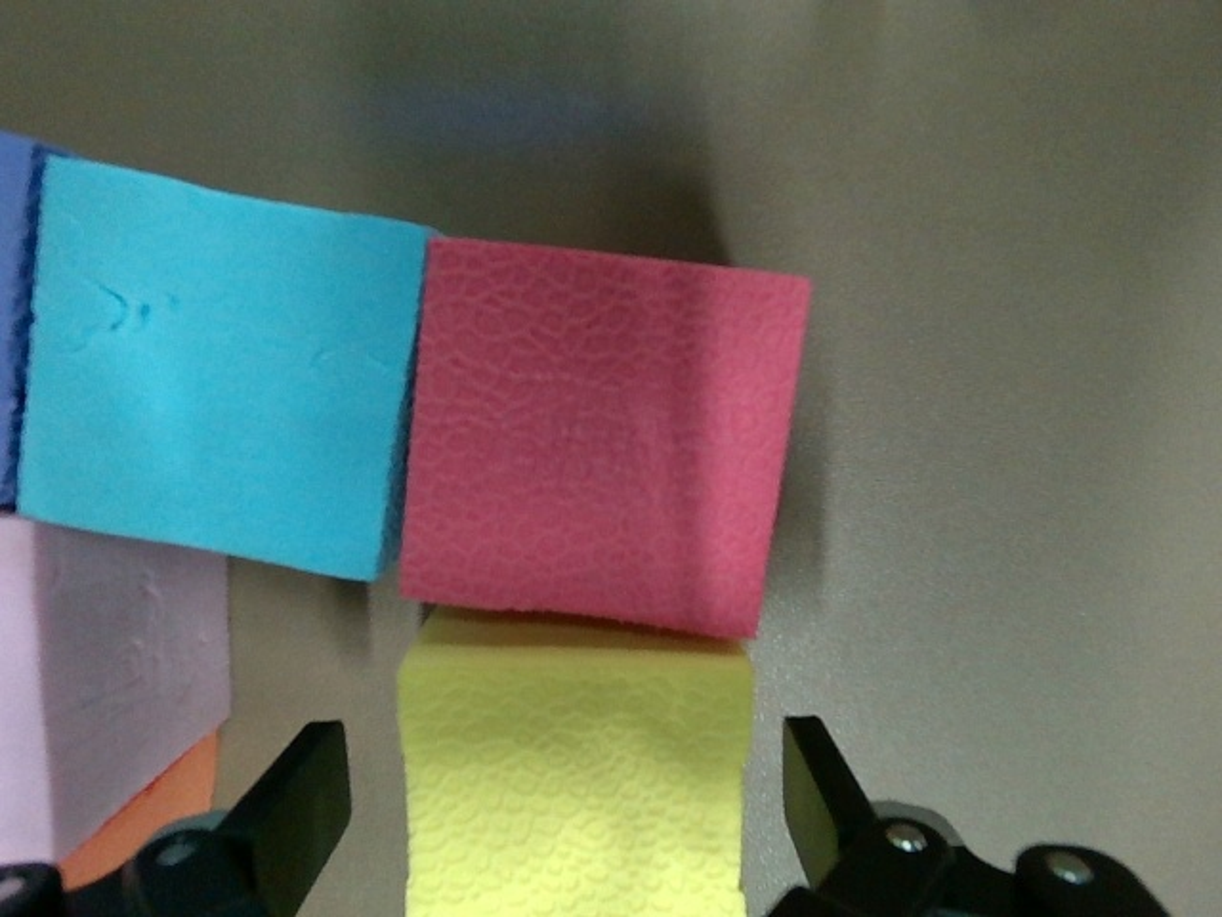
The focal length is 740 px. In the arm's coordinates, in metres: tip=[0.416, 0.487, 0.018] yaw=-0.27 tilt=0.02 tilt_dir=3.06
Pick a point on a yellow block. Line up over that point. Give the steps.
Yellow block: pixel (573, 774)
Spot straight below the gripper: (566, 730)
Offset right in the image ≈ 0.004 m
Offset up in the image ≈ 0.012 m (measured parallel to the ground, though from here the point appears below the landing spot)
Image right, in the arm's axes = (cos(yaw), sin(yaw)) = (cos(-0.27), sin(-0.27)) = (0.964, -0.267)
Image up, in the arm's axes = (-sin(yaw), cos(yaw)) = (0.267, 0.964)
Move = offset right * image right + offset up * image up = 0.004 * (0.964, -0.267) + 0.012 * (0.267, 0.964) = (0.007, 0.011) m
New position = tip + move = (0.416, 0.487) + (0.007, 0.011) = (0.423, 0.498) m
Distance to move = sqrt(0.007^2 + 0.011^2) = 0.013 m
Lined up before moving (within 0.02 m)? 0.013 < 0.02, so yes
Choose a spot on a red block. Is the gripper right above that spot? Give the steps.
Red block: pixel (602, 449)
Spot straight below the gripper: (566, 730)
Offset right in the image ≈ 0.010 m
Offset up in the image ≈ 0.066 m
Image right, in the arm's axes = (cos(yaw), sin(yaw)) = (cos(-0.27), sin(-0.27)) = (0.964, -0.267)
Image up, in the arm's axes = (-sin(yaw), cos(yaw)) = (0.267, 0.964)
Move = offset right * image right + offset up * image up = 0.010 * (0.964, -0.267) + 0.066 * (0.267, 0.964) = (0.027, 0.061) m
New position = tip + move = (0.416, 0.487) + (0.027, 0.061) = (0.443, 0.548) m
Distance to move = sqrt(0.027^2 + 0.061^2) = 0.067 m
Lined up (within 0.02 m)? 0.067 >= 0.02, so no
